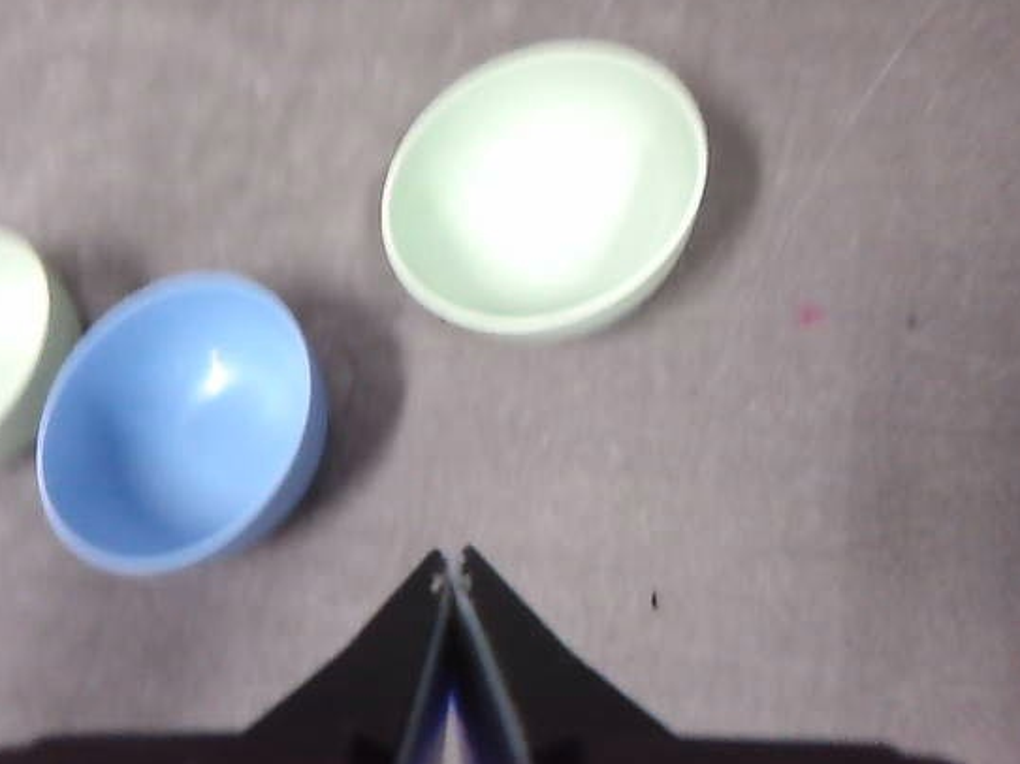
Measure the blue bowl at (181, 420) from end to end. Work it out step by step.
Physical size ≈ 14.0 cm
Edges: (36, 469), (319, 375)
Apparent size = √((319 − 36)² + (469 − 375)²) = 298 px
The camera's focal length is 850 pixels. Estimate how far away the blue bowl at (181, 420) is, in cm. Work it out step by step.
Distance = focal length × physical size ÷ apparent size = 850 × 14.0 ÷ 298 = 39.9 cm
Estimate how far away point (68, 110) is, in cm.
55.4
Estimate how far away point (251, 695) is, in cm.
37.2
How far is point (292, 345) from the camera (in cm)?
38.7
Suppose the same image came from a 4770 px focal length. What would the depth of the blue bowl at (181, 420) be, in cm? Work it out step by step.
Distance = focal length × physical size ÷ apparent size = 4770 × 14.0 ÷ 298 = 224.1 cm
